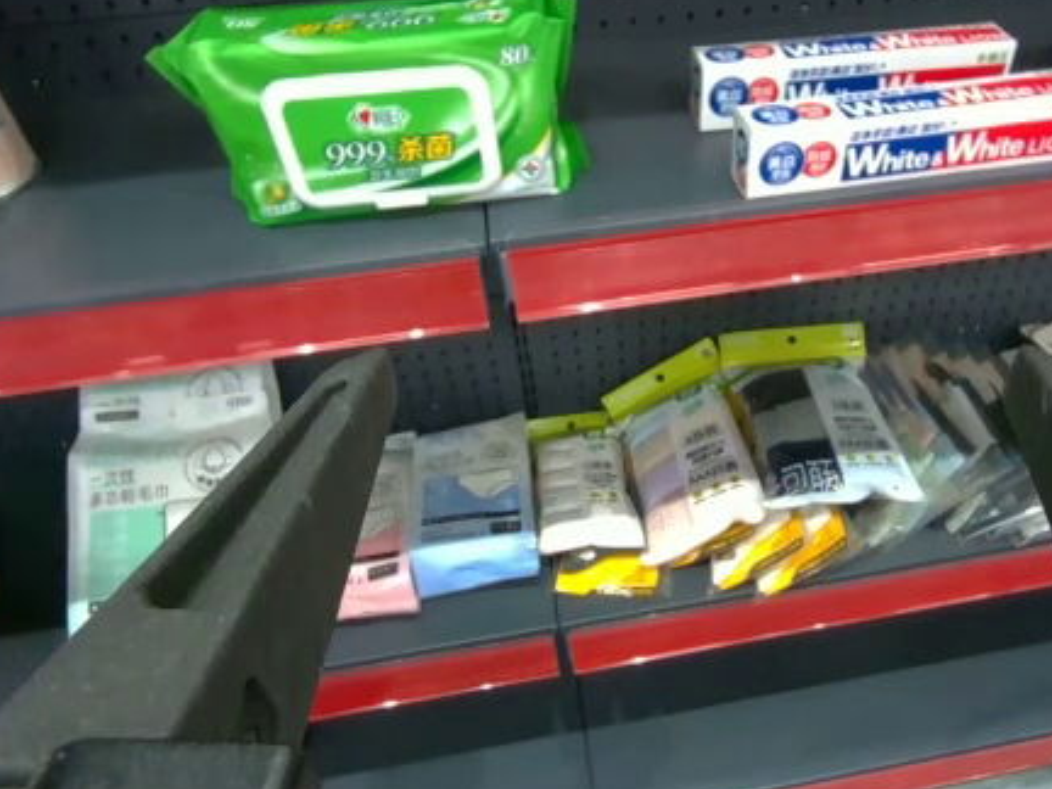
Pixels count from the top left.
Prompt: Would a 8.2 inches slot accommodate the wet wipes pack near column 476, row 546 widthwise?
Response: yes

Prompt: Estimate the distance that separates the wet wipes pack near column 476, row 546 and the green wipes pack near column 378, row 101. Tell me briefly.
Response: About 17.1 inches apart.

